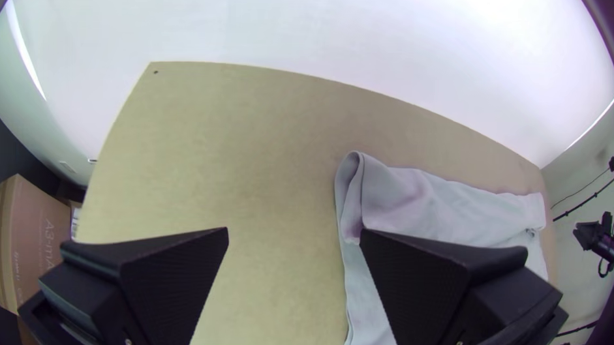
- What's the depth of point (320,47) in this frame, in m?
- 0.275 m
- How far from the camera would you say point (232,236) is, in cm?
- 18.9 cm
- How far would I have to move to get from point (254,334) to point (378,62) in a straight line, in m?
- 0.368 m
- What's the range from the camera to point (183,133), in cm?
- 21.9 cm
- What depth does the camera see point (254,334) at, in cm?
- 15.4 cm
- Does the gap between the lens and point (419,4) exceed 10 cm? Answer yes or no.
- Yes
